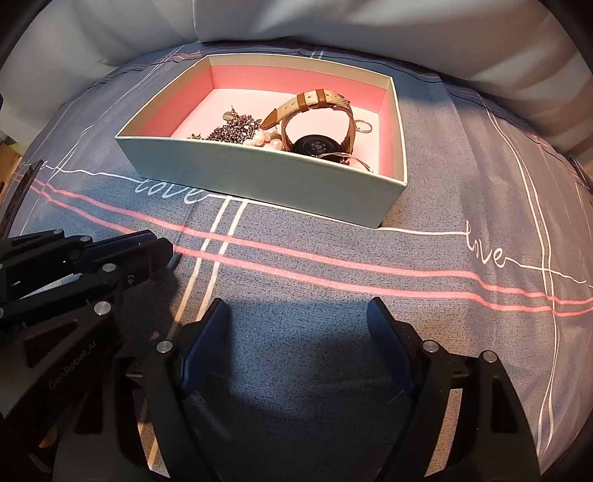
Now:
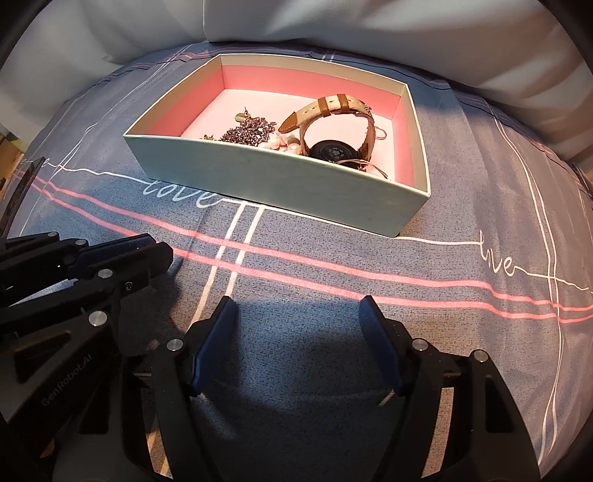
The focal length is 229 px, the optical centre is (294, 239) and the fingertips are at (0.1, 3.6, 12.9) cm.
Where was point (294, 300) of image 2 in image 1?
[274, 290]
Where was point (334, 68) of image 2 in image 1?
[320, 64]
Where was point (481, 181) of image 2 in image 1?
[470, 172]
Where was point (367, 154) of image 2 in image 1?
[349, 147]
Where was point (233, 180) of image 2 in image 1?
[218, 176]
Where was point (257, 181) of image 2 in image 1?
[240, 177]
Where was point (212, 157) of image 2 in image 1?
[198, 155]
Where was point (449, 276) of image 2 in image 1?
[433, 266]
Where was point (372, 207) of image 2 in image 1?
[350, 198]
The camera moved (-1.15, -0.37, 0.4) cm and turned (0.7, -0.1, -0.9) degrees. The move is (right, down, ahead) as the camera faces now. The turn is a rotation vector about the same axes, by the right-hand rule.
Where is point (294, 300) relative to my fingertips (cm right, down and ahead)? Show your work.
In image 1: (274, 290)
Lens distortion: small
Without the rotation = (274, 290) rotated by (-0.7, 0.1, 0.9) degrees = (274, 293)
Parallax in x = 274 - 294 = -20 px
Pixels from centre = 274 - 294 = -20 px
Depth = (focal length * move right - pixels from centre * move ahead) / parallax = (229 * (-1.15) - (-20) * 0.4) / (-20) = (-263.35 - (-8)) / (-20) = -255.35 / (-20) = 12.8 cm
Right of the camera = (x - centre x) * depth / focal length = (294 - 294) * 12.8 / 229 = 0.0 cm
Down from the camera = (y - centre y) * depth / focal length = (300 - 239) * 12.8 / 229 = 3.4 cm
Offset = (right, down, depth) - fingertips = (0.0, 3.4, 12.8) - (0.1, 3.6, 12.9) = (-0.1, -0.2, -0.1) cm
Between the fingers? yes
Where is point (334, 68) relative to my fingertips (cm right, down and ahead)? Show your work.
In image 1: (320, 64)
Lens distortion: too large to triangulate
Estimated depth ~ 17.4 cm
Right of the camera ~ 3.8 cm
Down from the camera ~ -16.7 cm
Offset = (right, down, depth) - fingertips = (3.8, -16.7, 17.4) - (0.1, 3.6, 12.9) = (3.7, -20.3, 4.5) cm
Between the fingers? no
